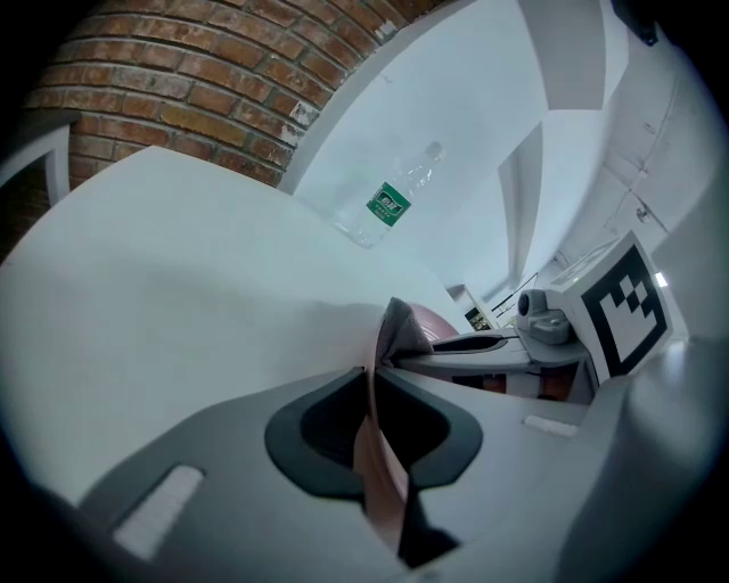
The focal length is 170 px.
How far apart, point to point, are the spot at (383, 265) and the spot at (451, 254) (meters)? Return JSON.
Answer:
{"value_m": 0.856}
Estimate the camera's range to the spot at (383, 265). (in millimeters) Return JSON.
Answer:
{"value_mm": 331}
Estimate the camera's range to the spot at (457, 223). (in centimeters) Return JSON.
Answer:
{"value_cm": 79.7}
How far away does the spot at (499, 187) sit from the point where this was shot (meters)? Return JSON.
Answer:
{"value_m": 0.701}
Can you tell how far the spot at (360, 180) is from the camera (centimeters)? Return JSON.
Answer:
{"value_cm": 30.0}
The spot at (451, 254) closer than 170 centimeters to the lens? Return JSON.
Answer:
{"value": true}
